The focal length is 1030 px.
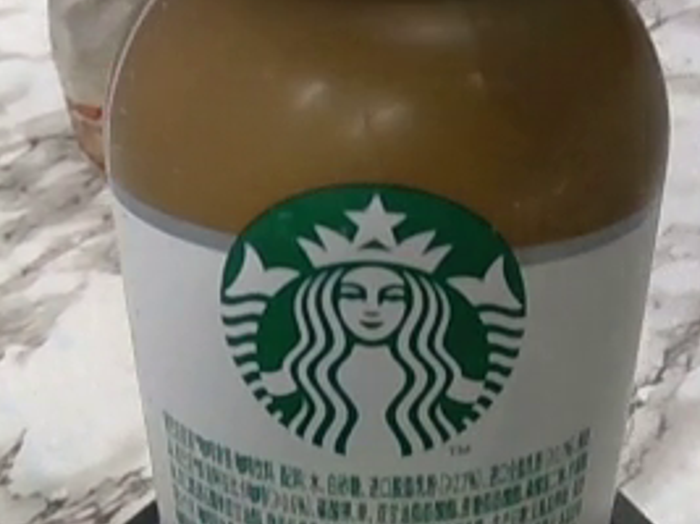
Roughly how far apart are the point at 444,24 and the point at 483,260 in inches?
0.69

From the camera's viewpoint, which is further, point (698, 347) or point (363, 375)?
point (698, 347)

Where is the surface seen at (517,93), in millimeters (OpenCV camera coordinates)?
(13, -12, 77)

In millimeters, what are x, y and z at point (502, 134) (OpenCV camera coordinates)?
(11, -9, 77)

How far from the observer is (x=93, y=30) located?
0.418 m

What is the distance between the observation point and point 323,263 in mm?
79

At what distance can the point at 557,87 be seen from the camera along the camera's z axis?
78 mm

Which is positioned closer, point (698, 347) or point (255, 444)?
point (255, 444)

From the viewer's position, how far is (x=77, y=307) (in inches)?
17.03

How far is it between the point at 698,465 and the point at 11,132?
339 millimetres

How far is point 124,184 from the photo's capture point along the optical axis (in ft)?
0.292

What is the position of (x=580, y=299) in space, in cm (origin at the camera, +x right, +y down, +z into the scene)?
(1.9, 0.3, 8.4)

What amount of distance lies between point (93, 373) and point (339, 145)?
35.5 centimetres

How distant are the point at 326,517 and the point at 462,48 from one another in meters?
0.041

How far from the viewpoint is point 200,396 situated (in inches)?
3.53

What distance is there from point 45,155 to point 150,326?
415 millimetres

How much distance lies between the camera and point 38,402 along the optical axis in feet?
1.328

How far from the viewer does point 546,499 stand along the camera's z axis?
9.2 cm

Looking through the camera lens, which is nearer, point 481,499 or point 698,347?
point 481,499

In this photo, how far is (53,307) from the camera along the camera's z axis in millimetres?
433
